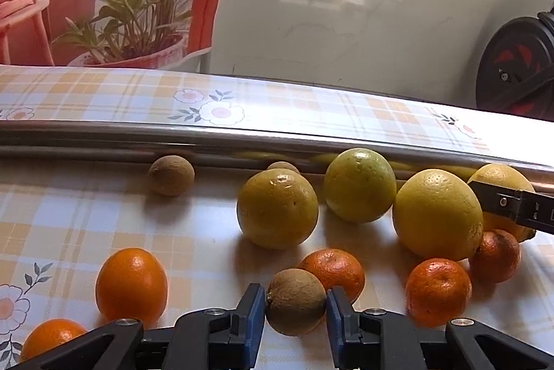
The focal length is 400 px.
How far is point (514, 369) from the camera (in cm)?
7.4
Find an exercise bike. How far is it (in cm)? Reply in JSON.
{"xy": [537, 64], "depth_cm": 103.3}
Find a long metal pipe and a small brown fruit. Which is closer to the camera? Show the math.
Long metal pipe: at (119, 142), depth ≈ 25.0 cm
Small brown fruit: at (295, 299), depth ≈ 14.5 cm
Compare the depths: 14.5 < 25.0
Closer: small brown fruit
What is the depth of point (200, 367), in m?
0.076
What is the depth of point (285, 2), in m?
1.212
